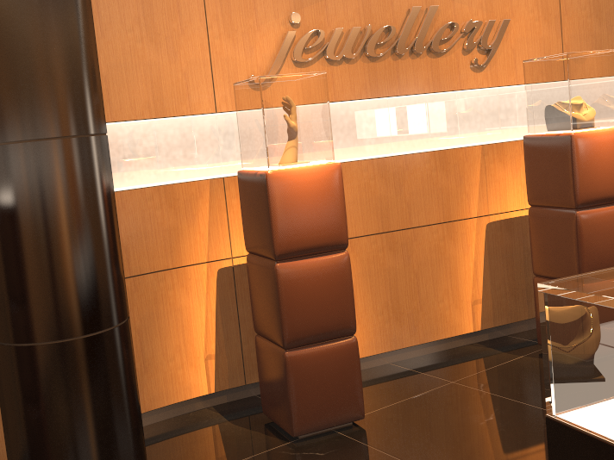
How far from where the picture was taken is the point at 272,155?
4.05m

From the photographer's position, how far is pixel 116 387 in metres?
3.31

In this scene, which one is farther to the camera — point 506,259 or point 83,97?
point 506,259

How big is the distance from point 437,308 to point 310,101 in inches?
82.2

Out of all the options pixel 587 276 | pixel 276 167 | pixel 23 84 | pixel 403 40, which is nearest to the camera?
pixel 587 276

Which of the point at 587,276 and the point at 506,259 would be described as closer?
the point at 587,276

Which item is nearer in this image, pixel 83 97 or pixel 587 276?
pixel 587 276

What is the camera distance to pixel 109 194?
3.30 meters

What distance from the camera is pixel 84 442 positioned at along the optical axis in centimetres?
321

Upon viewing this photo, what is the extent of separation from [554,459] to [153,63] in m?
3.24

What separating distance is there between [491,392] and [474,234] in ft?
4.23

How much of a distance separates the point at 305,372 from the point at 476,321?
6.35 feet

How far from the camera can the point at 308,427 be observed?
4.24 meters

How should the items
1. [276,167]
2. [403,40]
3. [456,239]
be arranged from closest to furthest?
[276,167] < [403,40] < [456,239]

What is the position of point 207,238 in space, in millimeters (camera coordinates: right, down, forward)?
(-622, 51, 4744)

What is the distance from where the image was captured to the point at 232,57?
186 inches

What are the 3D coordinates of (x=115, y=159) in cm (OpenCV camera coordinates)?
(-112, -41, 440)

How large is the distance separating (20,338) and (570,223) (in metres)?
3.47

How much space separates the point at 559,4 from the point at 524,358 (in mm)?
2628

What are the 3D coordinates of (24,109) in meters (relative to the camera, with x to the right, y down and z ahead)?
(-1.14, -0.48, 3.00)

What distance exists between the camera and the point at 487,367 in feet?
17.1

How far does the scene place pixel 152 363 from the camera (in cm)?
460

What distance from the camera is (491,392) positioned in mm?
4747
